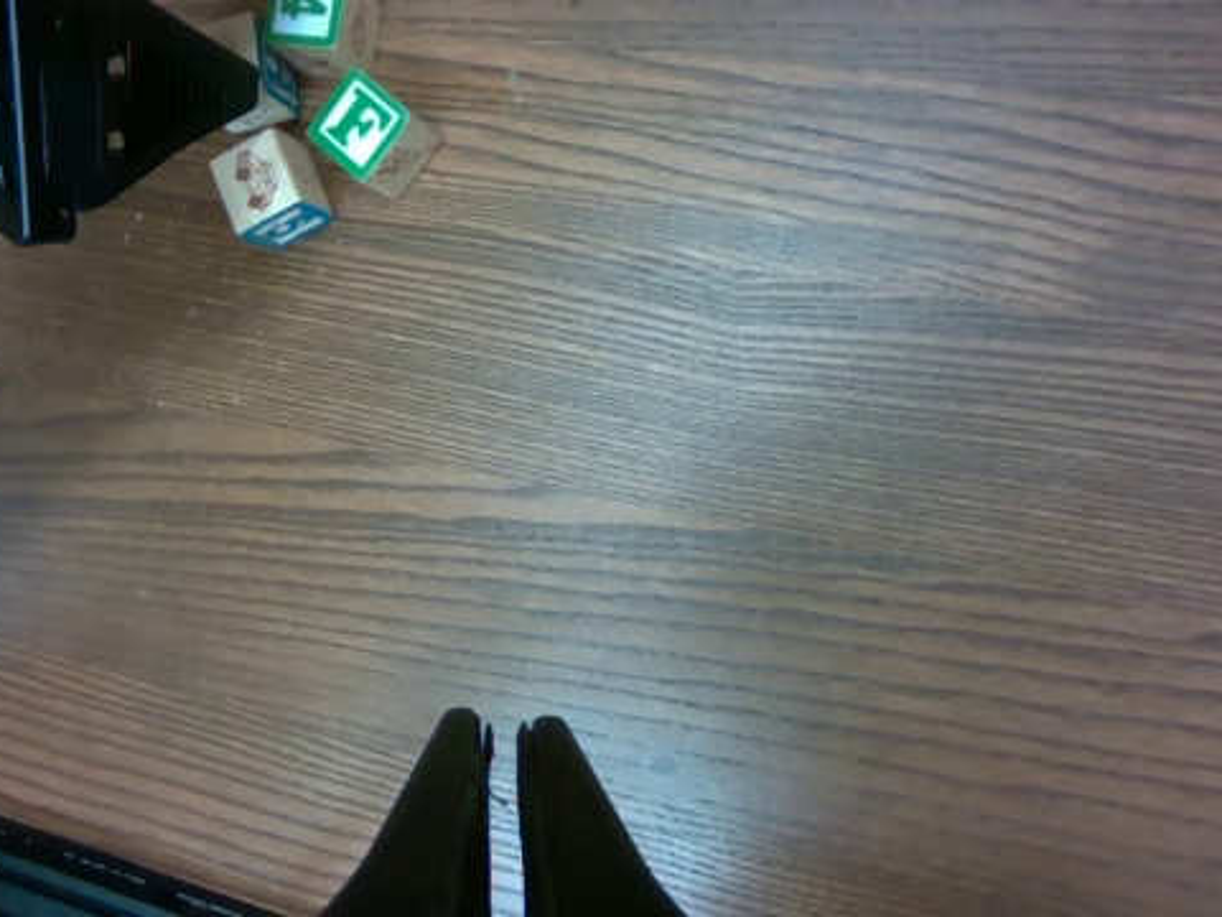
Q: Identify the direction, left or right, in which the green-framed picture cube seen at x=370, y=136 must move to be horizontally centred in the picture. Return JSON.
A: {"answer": "right"}
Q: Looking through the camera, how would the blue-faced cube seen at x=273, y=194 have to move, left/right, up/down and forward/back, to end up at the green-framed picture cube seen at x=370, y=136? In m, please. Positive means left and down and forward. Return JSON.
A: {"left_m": -0.037, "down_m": -0.018, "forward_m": -0.010}
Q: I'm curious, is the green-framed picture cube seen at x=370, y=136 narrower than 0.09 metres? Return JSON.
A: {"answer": true}
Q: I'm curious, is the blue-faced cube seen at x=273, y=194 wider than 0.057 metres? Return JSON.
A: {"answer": false}
